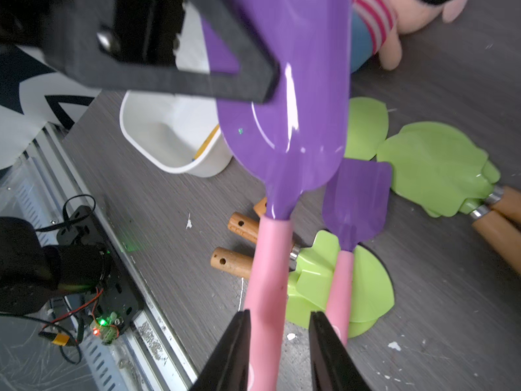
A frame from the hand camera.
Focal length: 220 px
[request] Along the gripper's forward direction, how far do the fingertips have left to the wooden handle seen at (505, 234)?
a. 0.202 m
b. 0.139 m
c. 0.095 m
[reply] c
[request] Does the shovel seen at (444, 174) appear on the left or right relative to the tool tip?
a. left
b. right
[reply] b
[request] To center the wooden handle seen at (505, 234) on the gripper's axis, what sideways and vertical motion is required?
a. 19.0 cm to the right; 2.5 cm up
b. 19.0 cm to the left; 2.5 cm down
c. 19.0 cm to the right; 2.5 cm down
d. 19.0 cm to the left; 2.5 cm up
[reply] c
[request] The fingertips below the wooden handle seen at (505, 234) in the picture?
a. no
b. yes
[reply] b
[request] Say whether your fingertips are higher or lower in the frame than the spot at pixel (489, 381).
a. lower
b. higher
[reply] b
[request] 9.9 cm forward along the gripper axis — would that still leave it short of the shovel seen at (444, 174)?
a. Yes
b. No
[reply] a
